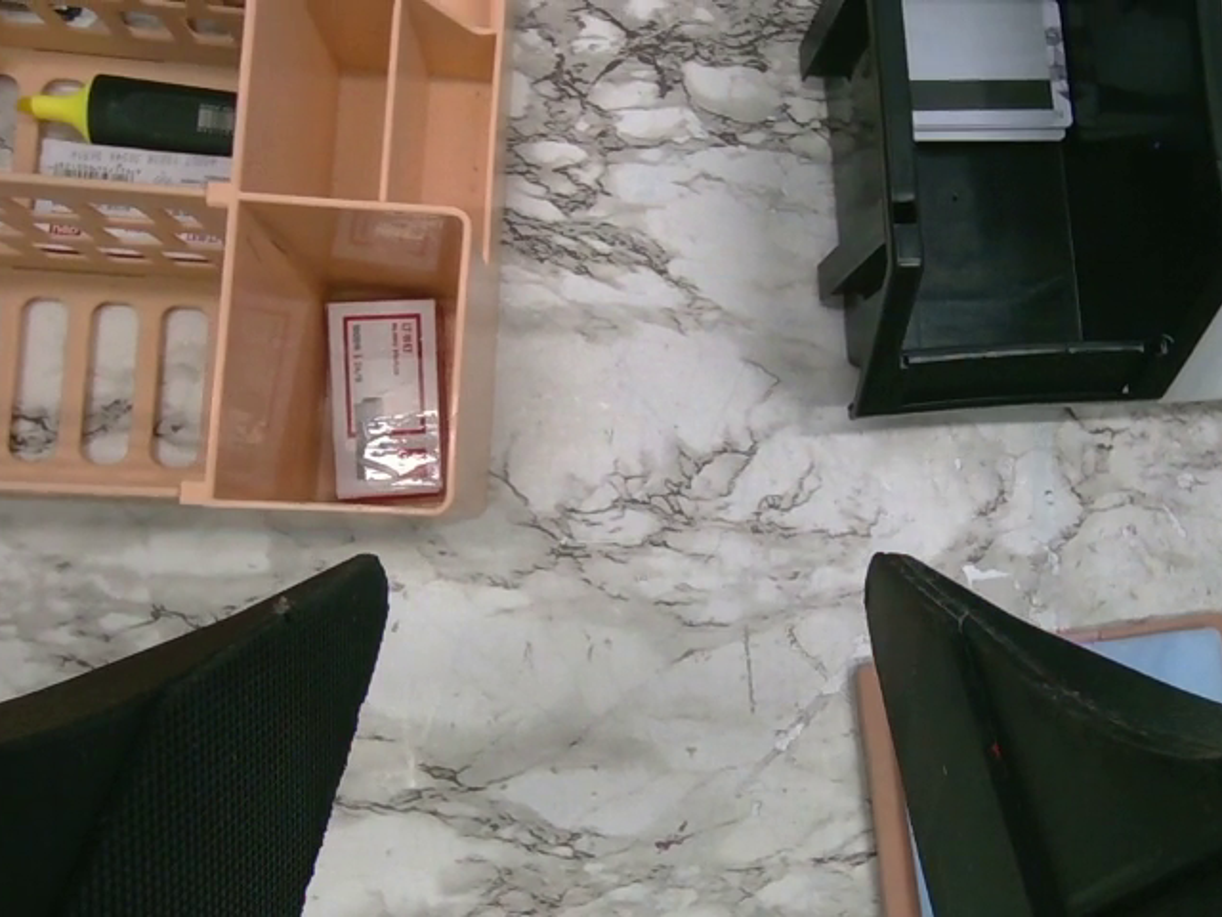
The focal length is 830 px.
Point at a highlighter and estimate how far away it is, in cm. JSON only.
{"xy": [126, 113], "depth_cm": 28.3}
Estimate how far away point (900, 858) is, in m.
0.31
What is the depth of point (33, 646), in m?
0.29
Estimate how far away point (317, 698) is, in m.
0.12
